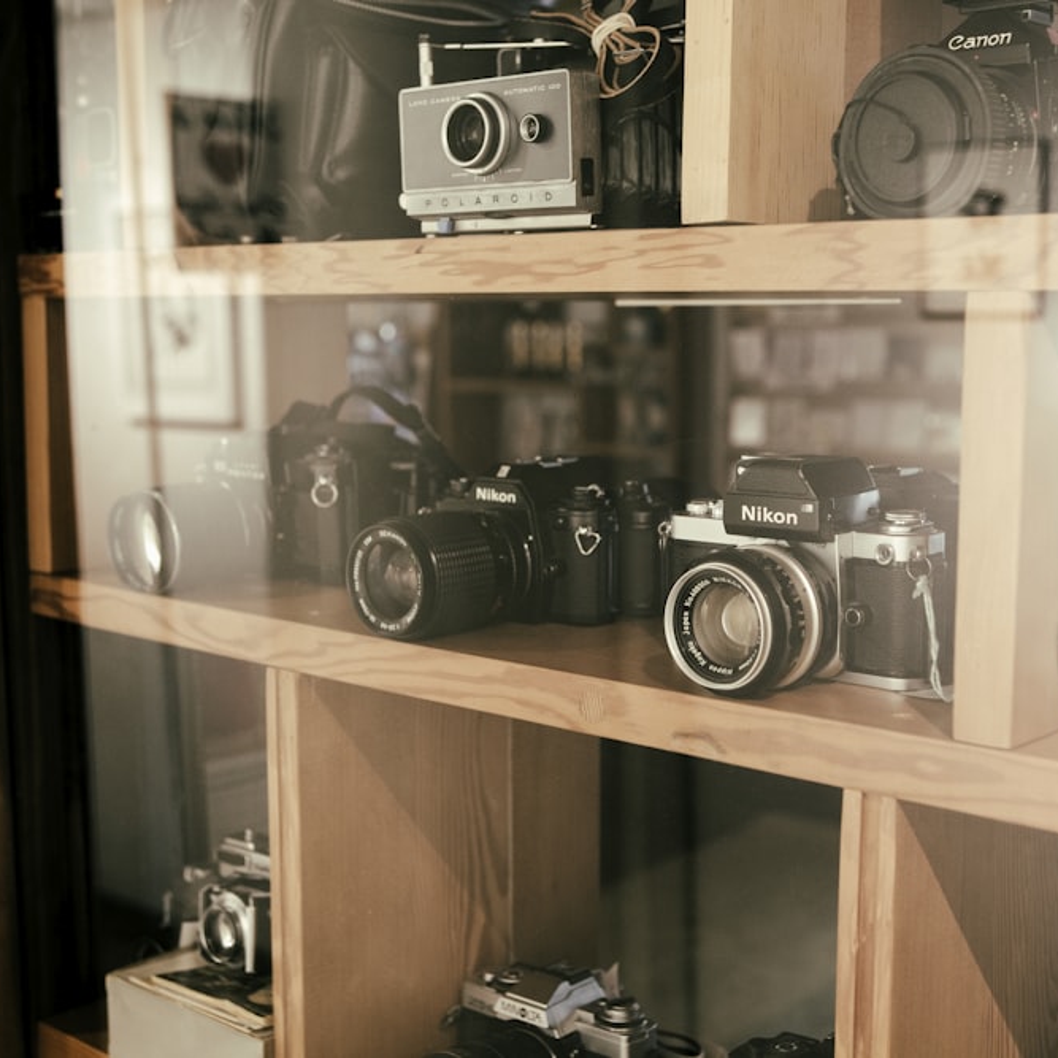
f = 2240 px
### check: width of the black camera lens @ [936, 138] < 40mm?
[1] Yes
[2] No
2

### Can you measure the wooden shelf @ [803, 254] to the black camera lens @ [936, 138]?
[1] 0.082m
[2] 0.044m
1

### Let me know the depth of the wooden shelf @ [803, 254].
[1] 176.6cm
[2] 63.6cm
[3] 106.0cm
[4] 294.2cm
3

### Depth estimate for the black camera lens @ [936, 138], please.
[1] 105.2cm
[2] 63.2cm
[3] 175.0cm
1

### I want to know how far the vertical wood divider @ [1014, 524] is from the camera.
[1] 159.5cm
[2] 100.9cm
2

